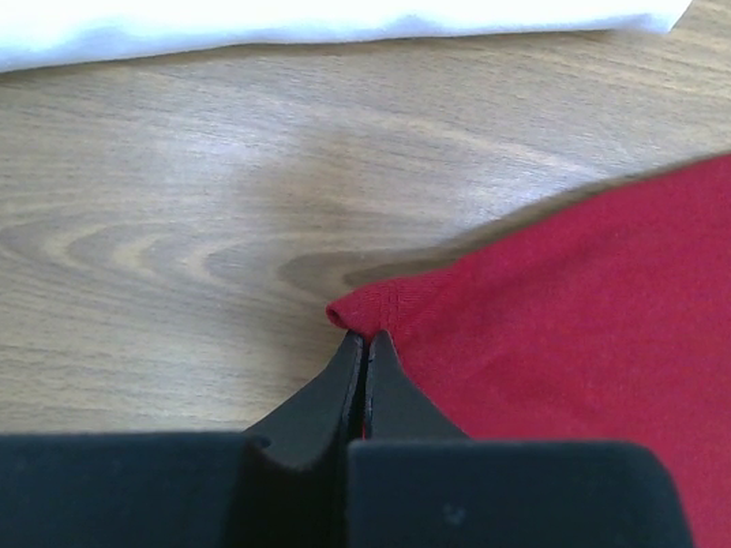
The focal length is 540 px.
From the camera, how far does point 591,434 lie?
0.711 feet

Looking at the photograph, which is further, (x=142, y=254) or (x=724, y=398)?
(x=724, y=398)

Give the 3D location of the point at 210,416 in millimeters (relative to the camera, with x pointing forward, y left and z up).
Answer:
(199, 57, -52)

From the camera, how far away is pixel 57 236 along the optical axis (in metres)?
0.183

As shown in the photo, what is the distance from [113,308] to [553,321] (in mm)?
161

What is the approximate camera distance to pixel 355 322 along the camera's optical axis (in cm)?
18.4

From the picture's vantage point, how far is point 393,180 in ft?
0.633

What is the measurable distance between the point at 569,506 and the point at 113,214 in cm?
18.5

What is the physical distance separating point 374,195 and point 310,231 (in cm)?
2.6

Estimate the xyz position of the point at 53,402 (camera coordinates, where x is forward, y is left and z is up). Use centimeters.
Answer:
(19.2, 11.0, -4.5)

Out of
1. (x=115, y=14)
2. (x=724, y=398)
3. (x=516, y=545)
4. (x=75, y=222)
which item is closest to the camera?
(x=516, y=545)

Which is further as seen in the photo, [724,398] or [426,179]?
[724,398]

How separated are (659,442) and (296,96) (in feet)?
0.677

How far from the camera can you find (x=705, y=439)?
0.748 ft

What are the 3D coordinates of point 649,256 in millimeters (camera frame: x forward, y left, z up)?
(206, -113, 7)

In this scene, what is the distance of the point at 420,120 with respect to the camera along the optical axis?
191 mm

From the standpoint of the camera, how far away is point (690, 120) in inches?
7.97

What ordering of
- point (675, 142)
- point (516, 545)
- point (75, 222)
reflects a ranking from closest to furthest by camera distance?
point (516, 545) → point (75, 222) → point (675, 142)

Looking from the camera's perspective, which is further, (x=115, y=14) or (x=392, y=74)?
(x=392, y=74)

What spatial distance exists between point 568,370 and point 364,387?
12.9cm

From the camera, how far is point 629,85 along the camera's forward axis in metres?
0.198

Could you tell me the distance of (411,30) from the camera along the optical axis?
16.6 cm
